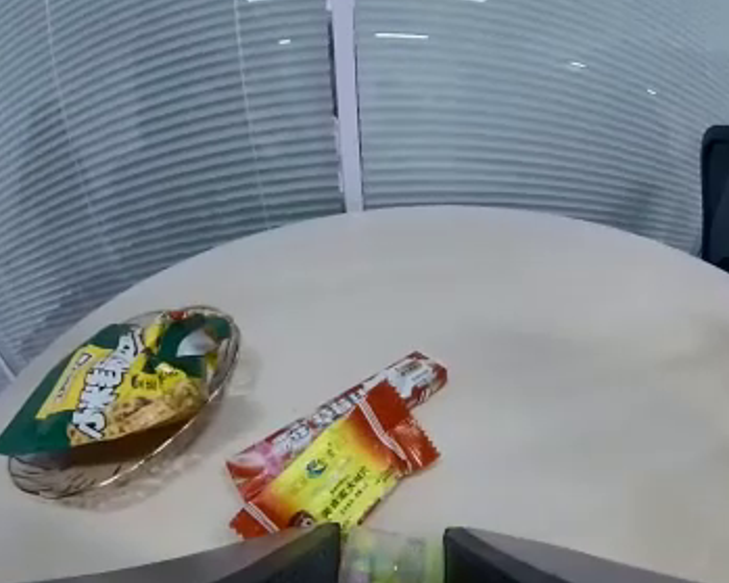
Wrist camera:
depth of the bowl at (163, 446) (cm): 12.0
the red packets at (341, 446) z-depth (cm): 12.0
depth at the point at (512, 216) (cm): 51.7
